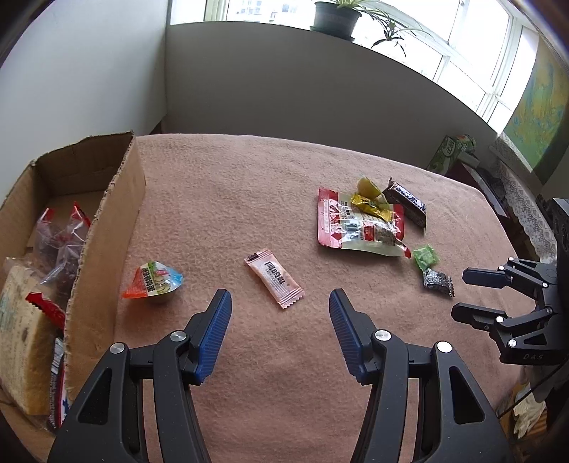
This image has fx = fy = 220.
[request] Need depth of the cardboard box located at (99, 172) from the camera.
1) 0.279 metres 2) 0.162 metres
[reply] 2
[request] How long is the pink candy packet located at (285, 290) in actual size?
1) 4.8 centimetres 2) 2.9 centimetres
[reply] 1
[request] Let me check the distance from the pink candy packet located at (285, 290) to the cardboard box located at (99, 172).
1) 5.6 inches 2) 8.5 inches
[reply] 2
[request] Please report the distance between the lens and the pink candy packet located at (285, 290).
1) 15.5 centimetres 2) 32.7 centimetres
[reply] 1
